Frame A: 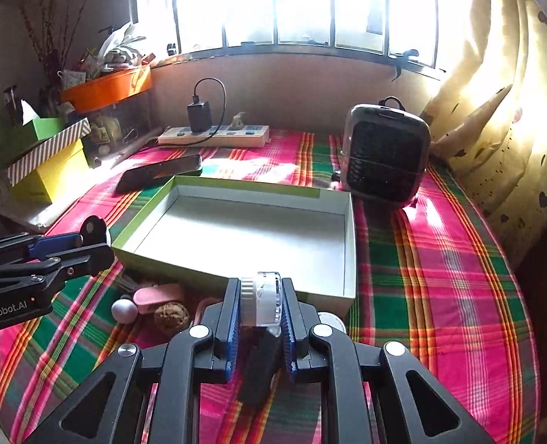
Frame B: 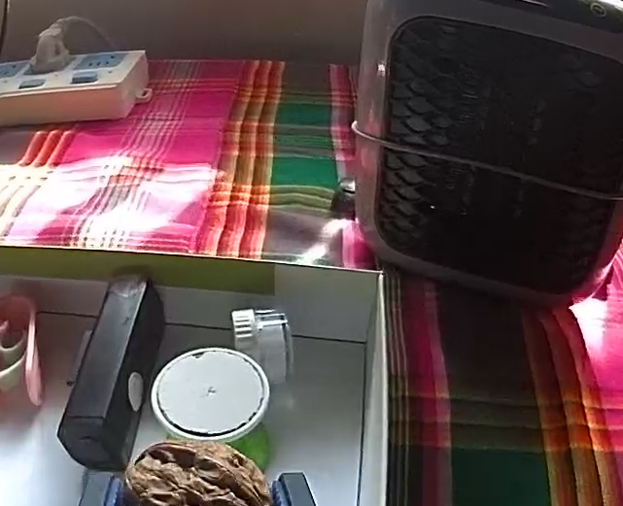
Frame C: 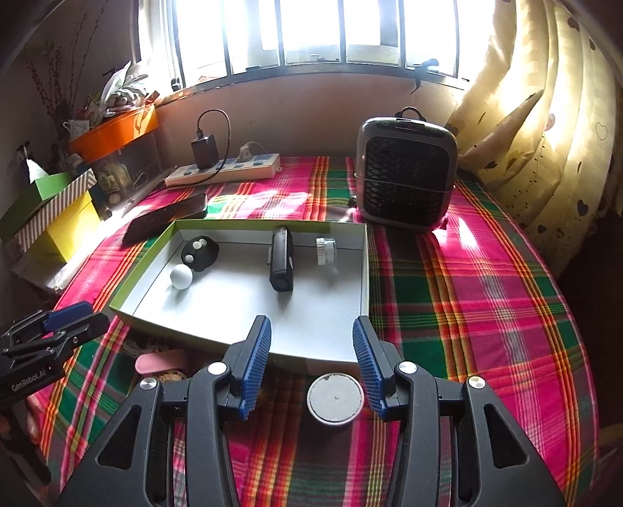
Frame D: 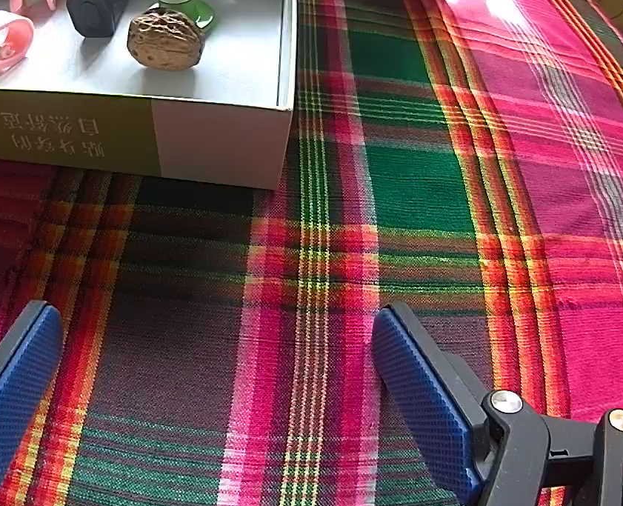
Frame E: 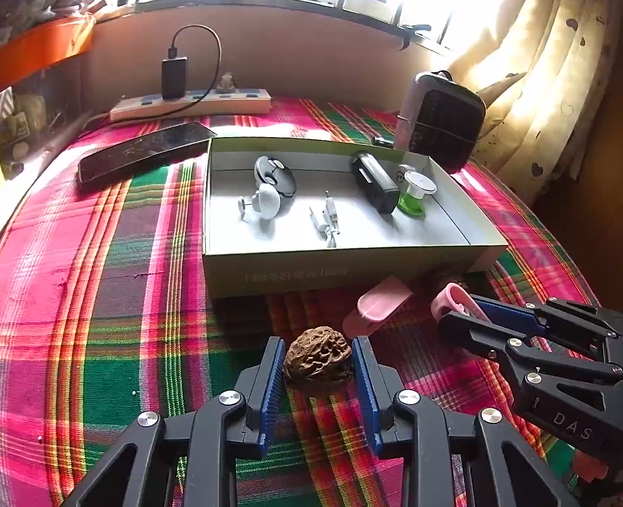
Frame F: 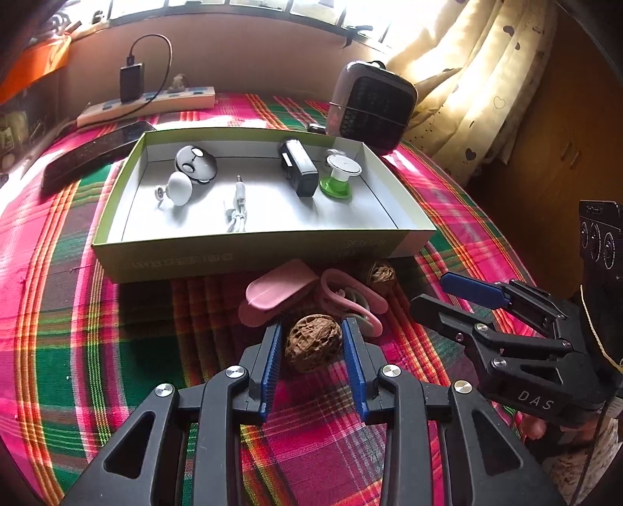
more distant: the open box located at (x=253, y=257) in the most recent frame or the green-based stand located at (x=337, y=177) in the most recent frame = The green-based stand
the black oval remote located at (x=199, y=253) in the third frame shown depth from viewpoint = 25.0 cm
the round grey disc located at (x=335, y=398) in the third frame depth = 12.6 cm
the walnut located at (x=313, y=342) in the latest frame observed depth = 10.3 cm
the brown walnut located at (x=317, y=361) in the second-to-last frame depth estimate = 10.2 cm
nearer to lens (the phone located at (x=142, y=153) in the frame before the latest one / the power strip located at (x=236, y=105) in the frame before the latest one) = The phone
